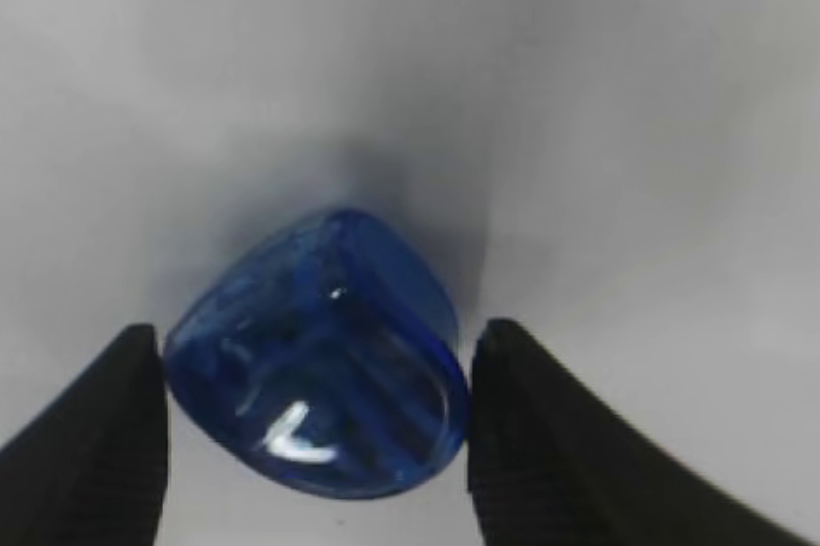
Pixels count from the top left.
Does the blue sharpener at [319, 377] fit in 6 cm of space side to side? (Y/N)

Y

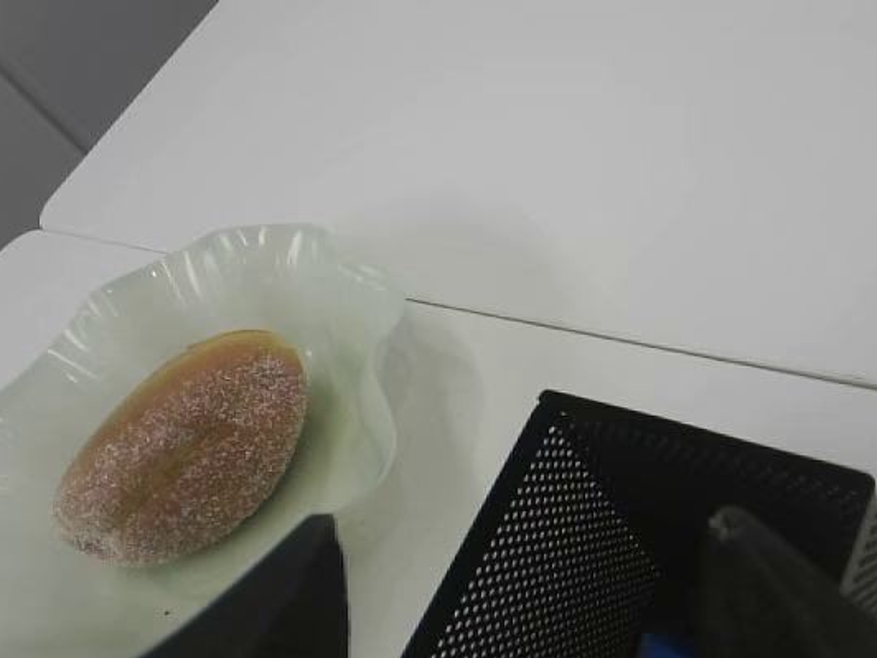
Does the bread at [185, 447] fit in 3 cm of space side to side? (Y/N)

N

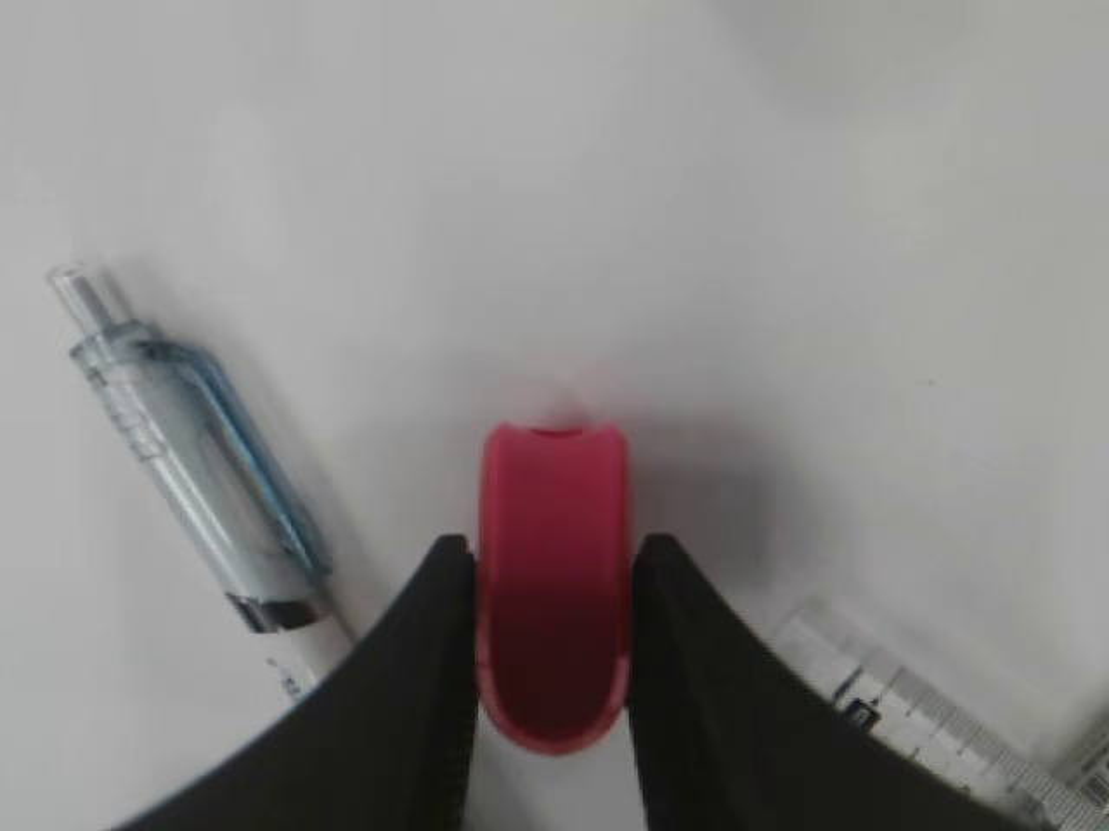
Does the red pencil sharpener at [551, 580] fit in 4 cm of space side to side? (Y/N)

Y

